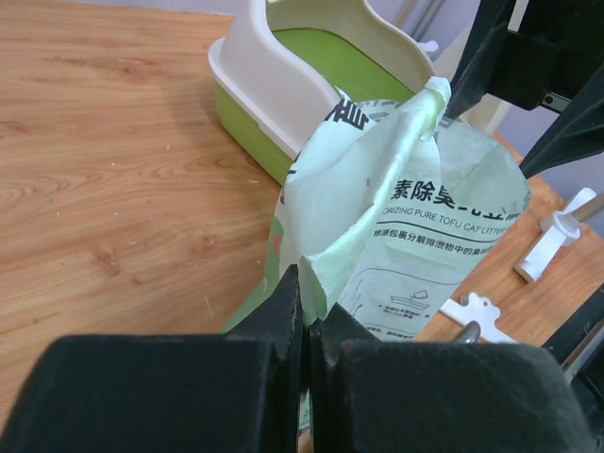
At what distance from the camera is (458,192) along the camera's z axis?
0.187 metres

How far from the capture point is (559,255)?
0.598m

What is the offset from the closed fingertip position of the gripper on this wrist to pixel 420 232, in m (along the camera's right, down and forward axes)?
(0.059, -0.017, 0.042)

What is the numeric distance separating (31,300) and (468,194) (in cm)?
32.3

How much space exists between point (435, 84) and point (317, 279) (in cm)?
11.7

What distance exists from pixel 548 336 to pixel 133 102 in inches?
23.93

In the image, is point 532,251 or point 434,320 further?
point 532,251

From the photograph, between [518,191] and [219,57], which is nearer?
[518,191]

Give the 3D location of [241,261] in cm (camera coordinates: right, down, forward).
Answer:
(-6.8, 3.2, 37.5)

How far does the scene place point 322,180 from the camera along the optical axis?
15.2cm

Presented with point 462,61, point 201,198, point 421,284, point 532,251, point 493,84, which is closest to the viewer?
point 421,284

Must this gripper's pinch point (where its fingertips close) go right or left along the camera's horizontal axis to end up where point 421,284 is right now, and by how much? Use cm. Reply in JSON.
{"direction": "right", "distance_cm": 6.5}

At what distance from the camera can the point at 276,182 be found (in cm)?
45.7

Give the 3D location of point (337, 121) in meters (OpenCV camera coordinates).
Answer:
(0.015, -0.054, 0.182)

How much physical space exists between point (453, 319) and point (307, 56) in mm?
437

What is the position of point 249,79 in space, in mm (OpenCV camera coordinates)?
(-61, -156, 382)

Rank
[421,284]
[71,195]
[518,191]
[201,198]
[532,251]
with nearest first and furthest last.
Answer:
1. [518,191]
2. [421,284]
3. [71,195]
4. [201,198]
5. [532,251]

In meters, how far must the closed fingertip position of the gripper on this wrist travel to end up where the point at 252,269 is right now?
0.233

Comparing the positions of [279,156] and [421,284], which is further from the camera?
[279,156]

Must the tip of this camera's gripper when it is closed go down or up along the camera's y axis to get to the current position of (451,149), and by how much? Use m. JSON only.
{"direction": "up", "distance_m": 0.061}

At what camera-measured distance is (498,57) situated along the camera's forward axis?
0.907 ft

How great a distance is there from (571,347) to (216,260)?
479 mm

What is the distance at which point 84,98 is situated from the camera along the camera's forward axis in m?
0.421

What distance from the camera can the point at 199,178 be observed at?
41.7 centimetres

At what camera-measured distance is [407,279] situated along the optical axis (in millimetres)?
207

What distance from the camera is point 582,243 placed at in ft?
2.141

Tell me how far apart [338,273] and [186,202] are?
0.320 metres
